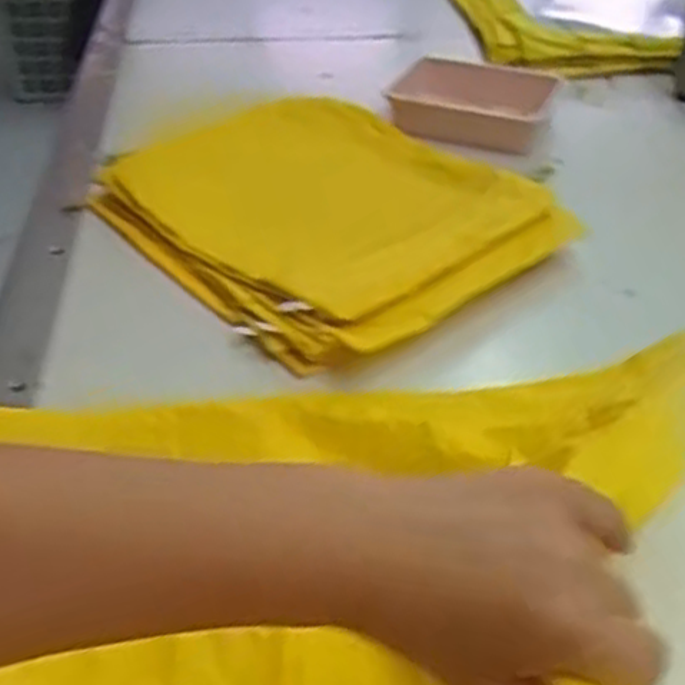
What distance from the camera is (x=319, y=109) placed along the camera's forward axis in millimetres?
1038

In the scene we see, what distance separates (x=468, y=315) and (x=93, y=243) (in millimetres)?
336

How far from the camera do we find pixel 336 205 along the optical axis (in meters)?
1.03

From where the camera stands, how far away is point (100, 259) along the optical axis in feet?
2.80

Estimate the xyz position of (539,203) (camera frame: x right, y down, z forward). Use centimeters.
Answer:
(16.9, -11.9, 85.2)

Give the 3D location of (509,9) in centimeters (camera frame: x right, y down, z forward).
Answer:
(23.9, -47.5, 141.0)

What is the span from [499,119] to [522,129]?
27 millimetres

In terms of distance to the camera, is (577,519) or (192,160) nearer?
(577,519)

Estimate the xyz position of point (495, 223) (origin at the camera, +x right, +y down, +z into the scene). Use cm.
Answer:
(12.8, -10.0, 83.4)

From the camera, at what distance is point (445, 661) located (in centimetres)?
33.7

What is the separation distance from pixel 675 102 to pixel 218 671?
877 mm

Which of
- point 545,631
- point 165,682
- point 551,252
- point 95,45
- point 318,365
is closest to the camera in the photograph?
point 545,631

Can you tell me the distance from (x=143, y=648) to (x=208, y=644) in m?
0.03

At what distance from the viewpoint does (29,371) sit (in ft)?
2.49

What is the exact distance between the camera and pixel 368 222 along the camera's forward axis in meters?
1.04

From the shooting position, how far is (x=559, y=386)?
66.4 cm

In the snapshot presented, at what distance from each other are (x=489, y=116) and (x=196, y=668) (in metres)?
0.70

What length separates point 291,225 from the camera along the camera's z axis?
1040mm

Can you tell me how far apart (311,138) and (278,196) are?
0.232ft

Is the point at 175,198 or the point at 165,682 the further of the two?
the point at 175,198

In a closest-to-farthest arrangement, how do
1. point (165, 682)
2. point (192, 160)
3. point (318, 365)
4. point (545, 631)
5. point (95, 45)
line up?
point (545, 631) < point (165, 682) < point (318, 365) < point (192, 160) < point (95, 45)

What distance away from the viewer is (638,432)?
19.07 inches

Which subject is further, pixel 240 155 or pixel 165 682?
pixel 240 155
